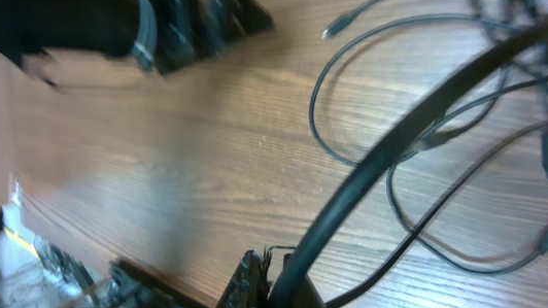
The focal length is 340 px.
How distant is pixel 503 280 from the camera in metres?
0.310

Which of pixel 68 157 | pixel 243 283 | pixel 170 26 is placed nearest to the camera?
pixel 243 283

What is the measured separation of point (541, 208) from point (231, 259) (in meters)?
0.373

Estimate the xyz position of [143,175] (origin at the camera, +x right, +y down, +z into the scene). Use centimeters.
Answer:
(-22.1, 3.6, 57.0)

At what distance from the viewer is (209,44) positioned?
11.42 inches

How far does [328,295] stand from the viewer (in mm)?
412

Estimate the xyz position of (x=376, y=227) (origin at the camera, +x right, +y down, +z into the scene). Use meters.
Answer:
(0.113, 0.080, 0.368)

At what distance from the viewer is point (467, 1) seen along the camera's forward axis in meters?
0.294

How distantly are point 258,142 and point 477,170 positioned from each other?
9.78 inches

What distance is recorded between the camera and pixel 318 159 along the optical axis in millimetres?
394

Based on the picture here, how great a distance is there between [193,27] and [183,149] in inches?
10.26

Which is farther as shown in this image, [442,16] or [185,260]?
[185,260]

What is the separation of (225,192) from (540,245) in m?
0.359

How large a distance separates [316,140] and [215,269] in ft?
0.860

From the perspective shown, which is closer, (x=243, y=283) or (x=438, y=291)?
(x=243, y=283)

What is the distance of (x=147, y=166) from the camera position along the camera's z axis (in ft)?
1.843

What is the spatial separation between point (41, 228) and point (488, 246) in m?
0.905

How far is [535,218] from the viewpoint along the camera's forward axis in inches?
11.42

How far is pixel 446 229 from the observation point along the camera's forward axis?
1.082 feet

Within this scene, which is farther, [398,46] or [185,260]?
[185,260]

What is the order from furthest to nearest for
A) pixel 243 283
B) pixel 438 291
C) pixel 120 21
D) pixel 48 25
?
1. pixel 438 291
2. pixel 120 21
3. pixel 48 25
4. pixel 243 283

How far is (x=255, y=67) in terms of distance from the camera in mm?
422

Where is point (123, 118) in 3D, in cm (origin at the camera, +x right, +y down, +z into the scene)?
(-26.1, -6.1, 58.1)
